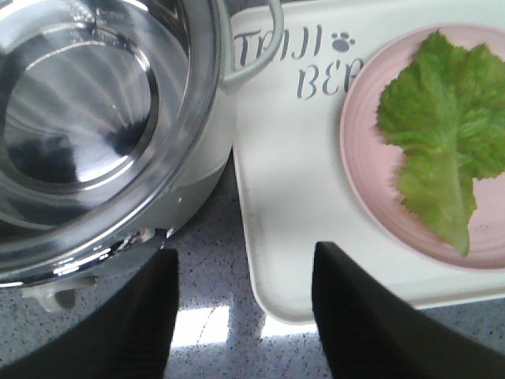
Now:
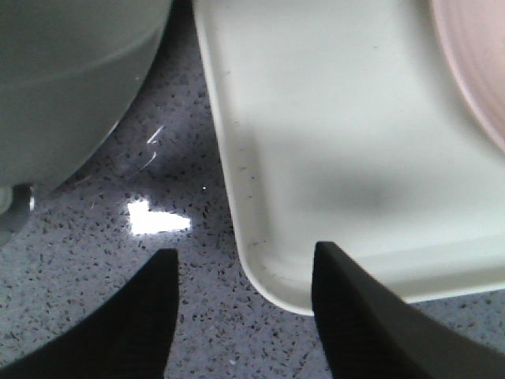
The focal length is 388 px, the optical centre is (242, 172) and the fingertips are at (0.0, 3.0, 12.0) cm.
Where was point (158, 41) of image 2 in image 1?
[216, 173]
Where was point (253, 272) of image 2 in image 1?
[260, 299]
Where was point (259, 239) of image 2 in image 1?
[263, 281]
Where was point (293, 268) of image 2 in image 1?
[282, 299]
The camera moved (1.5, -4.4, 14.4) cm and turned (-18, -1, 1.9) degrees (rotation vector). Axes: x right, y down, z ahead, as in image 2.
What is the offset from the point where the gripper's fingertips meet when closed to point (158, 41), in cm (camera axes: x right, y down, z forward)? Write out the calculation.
In image 1: (216, 173)
Lens distortion: small
With the camera's turn undone = (216, 173) rotated by (18, 1, -1.9) degrees = (220, 48)
Parallax in x = 220 - 158 = 62 px
Pixels from centre = 220 - 242 = -22 px
Depth = (focal length × move right - pixels from centre × move ahead) / parallax = (388 × 1.5 - (-22) × 14.4) / 62 = (582 - (-316.8)) / 62 = 898.8 / 62 = 14.5 cm
Right of the camera = (x - centre x) × depth / focal length = (158 - 242) × 14.5 / 388 = -3.1 cm
Down from the camera = (y - centre y) × depth / focal length = (41 - 172) × 14.5 / 388 = -4.9 cm
From the fingertips = (right, down, depth) - fingertips = (-3.1, -4.9, 14.5) - (0.0, 3.0, 12.0) = (-3.1, -7.9, 2.5) cm
Between the fingers? no
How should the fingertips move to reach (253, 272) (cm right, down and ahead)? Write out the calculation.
In image 1: (260, 299)
Lens distortion: small
With the camera's turn undone = (260, 299) rotated by (18, 1, -1.9) degrees = (268, 172)
Parallax in y = 172 - 272 = -100 px
Pixels from centre = 172 - 172 = 0 px
Depth = (focal length × move down - pixels from centre × move ahead) / parallax = (388 × (-4.4) - 0 × 14.4) / (-100) = (-1707.2 - 0) / (-100) = -1707.2 / (-100) = 17.1 cm
Right of the camera = (x - centre x) × depth / focal length = (253 - 242) × 17.1 / 388 = 0.5 cm
Down from the camera = (y - centre y) × depth / focal length = (272 - 172) × 17.1 / 388 = 4.4 cm
From the fingertips = (right, down, depth) - fingertips = (0.5, 4.4, 17.1) - (0.0, 3.0, 12.0) = (0.5, 1.4, 5.1) cm
Between the fingers? no
